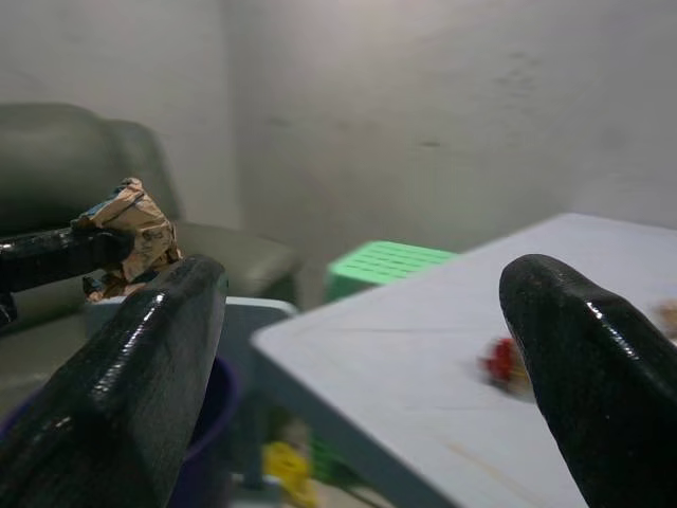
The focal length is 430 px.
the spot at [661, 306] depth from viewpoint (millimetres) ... 404
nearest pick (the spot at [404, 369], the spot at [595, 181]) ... spot at [404, 369]
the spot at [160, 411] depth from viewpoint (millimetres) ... 66
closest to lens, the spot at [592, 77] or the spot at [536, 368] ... spot at [536, 368]
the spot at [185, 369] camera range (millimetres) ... 76
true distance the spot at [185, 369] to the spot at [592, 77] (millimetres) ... 969
